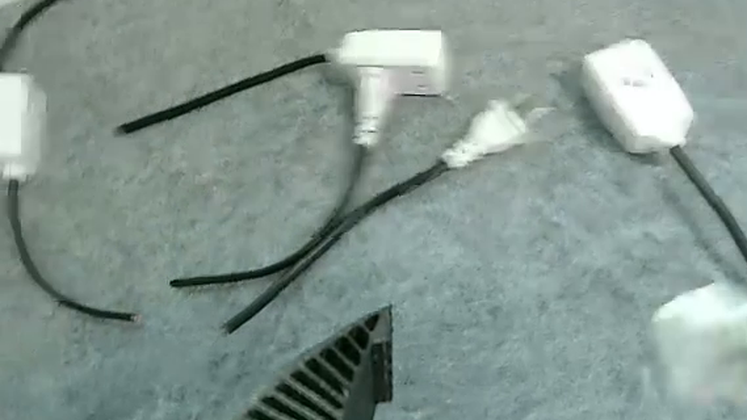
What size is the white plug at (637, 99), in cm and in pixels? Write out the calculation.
Physical size ≈ 5.6 cm
Edge pixels: (604, 49), (669, 147)
Apparent size = √((669 - 604)² + (147 - 49)²) = 118 px
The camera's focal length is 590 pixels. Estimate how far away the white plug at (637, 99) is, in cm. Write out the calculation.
Distance = focal length × physical size / apparent size = 590 × 5.6 / 118 = 28.0 cm
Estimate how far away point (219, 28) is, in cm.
34.9
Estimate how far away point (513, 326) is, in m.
0.250
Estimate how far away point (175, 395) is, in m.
0.260
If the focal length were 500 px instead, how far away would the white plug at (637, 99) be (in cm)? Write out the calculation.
Distance = focal length × physical size / apparent size = 500 × 5.6 / 118 = 23.7 cm
